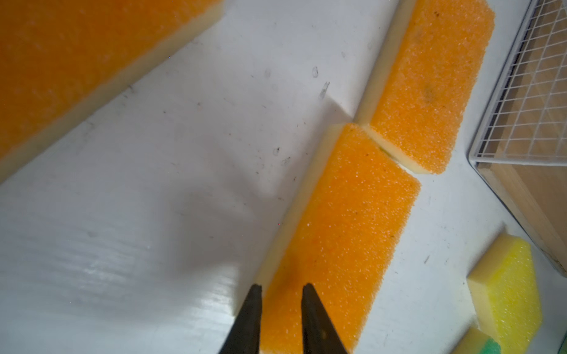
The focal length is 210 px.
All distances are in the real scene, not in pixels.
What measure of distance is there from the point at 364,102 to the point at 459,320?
0.228 m

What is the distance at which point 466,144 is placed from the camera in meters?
0.185

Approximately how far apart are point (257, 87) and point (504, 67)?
0.244 meters

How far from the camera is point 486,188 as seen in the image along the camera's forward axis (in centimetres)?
20.4

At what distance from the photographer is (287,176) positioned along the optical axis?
11.9 centimetres

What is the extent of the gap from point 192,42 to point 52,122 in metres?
0.059

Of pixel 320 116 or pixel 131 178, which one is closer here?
pixel 131 178

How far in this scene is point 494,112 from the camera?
0.617 feet

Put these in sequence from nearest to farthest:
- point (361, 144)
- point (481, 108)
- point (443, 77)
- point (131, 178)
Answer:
point (131, 178) < point (361, 144) < point (443, 77) < point (481, 108)

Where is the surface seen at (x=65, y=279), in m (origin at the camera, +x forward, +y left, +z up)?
(0.083, 0.089, -0.039)

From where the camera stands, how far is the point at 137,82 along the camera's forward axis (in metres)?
0.086

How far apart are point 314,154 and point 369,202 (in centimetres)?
4.0

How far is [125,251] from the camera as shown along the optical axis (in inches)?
3.56

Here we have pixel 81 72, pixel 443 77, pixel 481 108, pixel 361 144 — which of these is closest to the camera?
pixel 81 72

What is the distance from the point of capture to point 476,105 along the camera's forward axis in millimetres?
185

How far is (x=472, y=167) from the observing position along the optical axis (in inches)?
7.44

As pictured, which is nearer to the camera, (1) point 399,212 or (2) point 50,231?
(2) point 50,231

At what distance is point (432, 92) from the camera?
13.0 centimetres

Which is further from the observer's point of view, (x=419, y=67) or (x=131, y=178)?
(x=419, y=67)

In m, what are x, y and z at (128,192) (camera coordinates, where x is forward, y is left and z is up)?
(0.089, 0.067, -0.006)

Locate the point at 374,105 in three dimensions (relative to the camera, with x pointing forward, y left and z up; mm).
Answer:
(122, -53, 39)

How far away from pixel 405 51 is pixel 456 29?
0.050 meters

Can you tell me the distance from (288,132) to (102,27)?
8.3 centimetres
